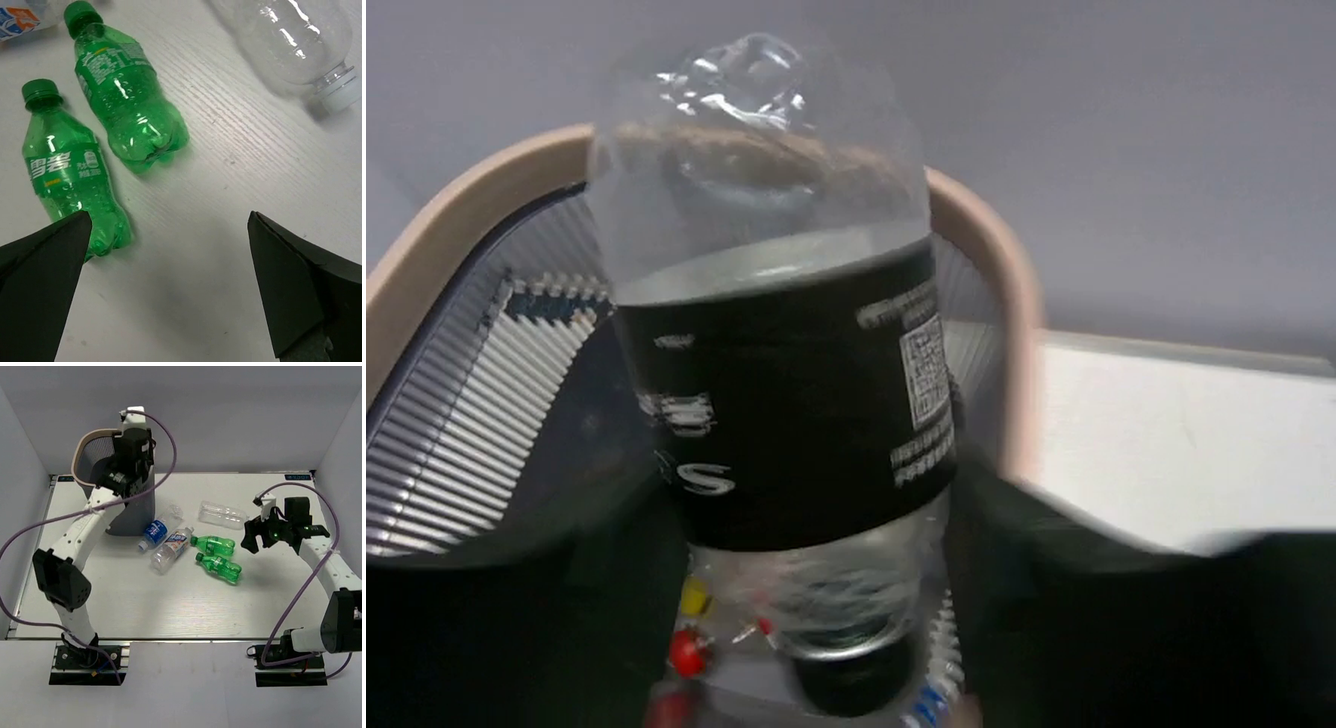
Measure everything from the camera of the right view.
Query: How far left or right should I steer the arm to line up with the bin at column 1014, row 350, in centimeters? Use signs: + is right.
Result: 6.6
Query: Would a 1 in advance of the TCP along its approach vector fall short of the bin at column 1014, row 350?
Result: yep
